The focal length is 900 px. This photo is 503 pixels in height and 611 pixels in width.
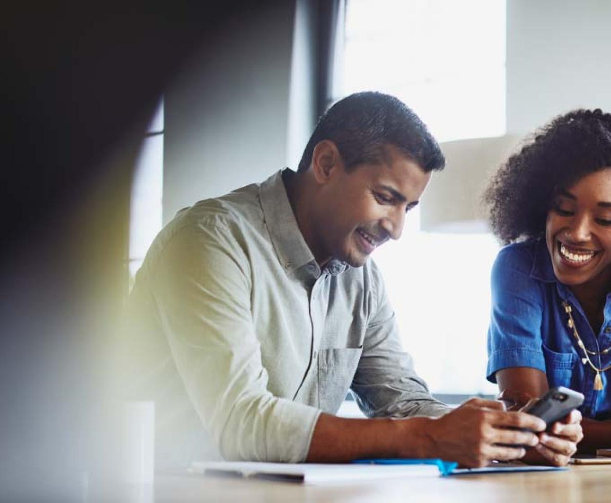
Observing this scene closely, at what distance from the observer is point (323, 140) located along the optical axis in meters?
1.83

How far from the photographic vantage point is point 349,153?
1791 millimetres

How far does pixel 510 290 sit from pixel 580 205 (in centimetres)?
25

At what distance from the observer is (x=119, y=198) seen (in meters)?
2.11

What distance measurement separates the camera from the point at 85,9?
3.53 ft

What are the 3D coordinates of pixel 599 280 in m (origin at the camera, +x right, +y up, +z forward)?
(0.69, -0.07, 2.12)

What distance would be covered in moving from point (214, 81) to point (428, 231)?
4.97ft

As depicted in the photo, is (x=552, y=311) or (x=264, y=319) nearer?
(x=264, y=319)

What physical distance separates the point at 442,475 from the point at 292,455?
21cm

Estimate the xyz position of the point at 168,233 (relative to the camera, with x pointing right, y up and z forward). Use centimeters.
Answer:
(-25, 3, 165)

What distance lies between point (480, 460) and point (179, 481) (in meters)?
0.43

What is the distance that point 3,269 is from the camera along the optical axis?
1080 mm

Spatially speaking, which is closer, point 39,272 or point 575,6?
point 39,272

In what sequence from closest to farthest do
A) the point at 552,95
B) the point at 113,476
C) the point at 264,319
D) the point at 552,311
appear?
1. the point at 113,476
2. the point at 264,319
3. the point at 552,311
4. the point at 552,95

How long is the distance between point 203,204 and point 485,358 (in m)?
2.11

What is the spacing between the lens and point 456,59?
3771mm

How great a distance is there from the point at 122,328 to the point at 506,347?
2.77ft

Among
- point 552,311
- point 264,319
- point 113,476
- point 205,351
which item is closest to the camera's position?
point 113,476

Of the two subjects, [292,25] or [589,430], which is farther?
[292,25]

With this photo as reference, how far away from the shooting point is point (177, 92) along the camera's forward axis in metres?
4.12

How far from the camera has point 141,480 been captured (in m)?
1.11

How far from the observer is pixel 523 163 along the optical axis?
232 cm

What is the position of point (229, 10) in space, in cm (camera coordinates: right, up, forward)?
(-33, 104, 389)
